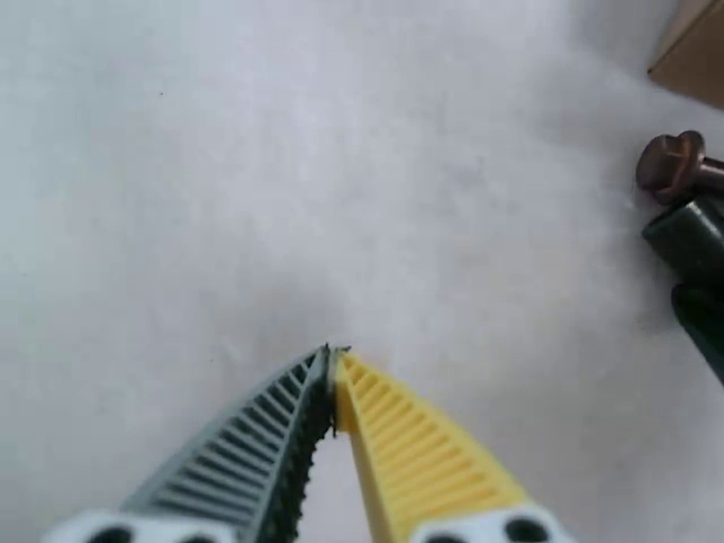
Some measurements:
Operator: Find the distance between the counter near (226, 169) and the camera. (Unit: cm)
Robot: 16.8
Operator: distance from camera to pixel (278, 183)? (Unit: cm)
Robot: 16.6
Operator: What's the distance to pixel (421, 261) from the camera position? (Unit: cm)
Robot: 15.8
Operator: Please estimate how far the counter near (226, 169) lies from pixel (421, 261). (Unit: cm)
Robot: 7.1
Operator: I'd like the distance from the camera to pixel (529, 299). (Unit: cm)
Robot: 15.4
Operator: What distance is pixel (194, 224) from the camera at? (Unit: cm)
Robot: 16.6
Operator: I want to know how far pixel (329, 474) is from the camera. (Unit: cm)
Robot: 15.1
